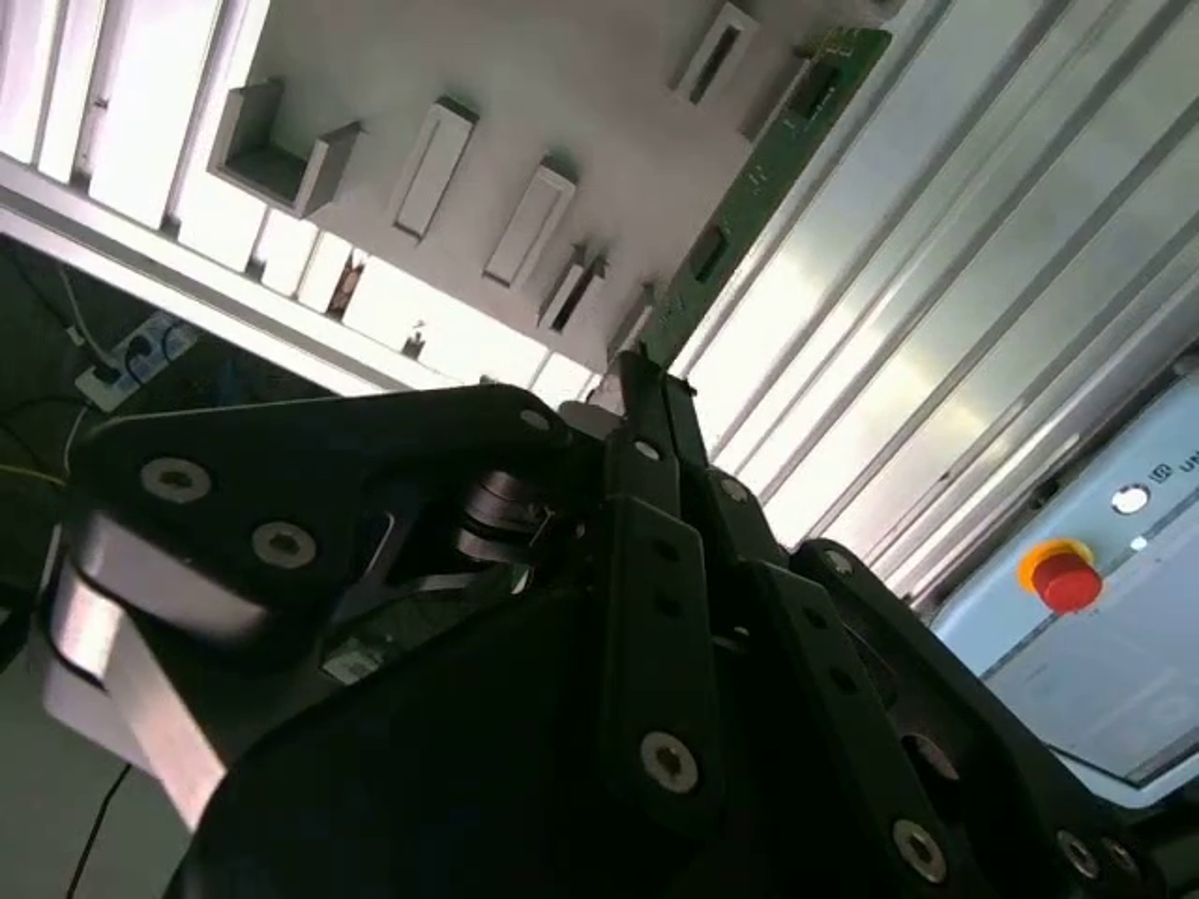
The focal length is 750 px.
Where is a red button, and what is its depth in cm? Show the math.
Position in the image: (1068, 585)
Edges: (1043, 560), (1090, 606)
Size in the image = sqrt((1090 - 1043)^2 + (606 - 560)^2) = 66 px
Real size: about 3.1 cm
Depth = focal length * real size / size in the image = 750 * 3.1 / 66 = 35.2 cm
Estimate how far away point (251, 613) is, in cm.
6.8
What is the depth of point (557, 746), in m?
0.070
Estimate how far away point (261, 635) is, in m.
0.069
